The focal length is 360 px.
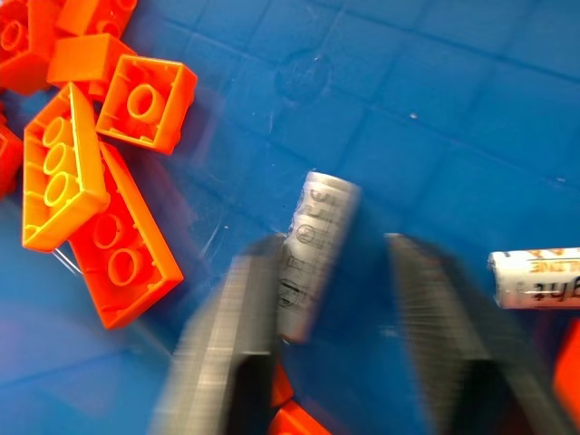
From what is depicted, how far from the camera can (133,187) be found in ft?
0.455

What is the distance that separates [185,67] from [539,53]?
0.116m

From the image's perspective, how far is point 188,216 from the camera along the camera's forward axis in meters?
0.134

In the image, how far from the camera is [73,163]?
0.430 ft

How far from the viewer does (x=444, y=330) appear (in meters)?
0.068

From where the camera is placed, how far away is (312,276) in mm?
104

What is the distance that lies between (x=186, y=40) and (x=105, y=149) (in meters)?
0.057

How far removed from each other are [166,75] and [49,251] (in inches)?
3.07

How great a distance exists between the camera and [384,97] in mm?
118

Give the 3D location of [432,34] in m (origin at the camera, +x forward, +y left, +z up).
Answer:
(0.115, -0.048, 0.059)

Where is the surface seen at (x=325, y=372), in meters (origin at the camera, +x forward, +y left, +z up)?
(0.106, -0.012, -0.046)

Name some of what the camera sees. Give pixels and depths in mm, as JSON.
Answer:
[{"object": "battery", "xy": [313, 254], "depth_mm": 103}]

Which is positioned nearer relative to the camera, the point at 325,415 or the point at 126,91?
the point at 325,415

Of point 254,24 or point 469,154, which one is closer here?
point 469,154

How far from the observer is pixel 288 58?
13.2 centimetres

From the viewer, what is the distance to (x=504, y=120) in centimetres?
10.5

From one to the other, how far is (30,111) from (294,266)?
0.163 metres
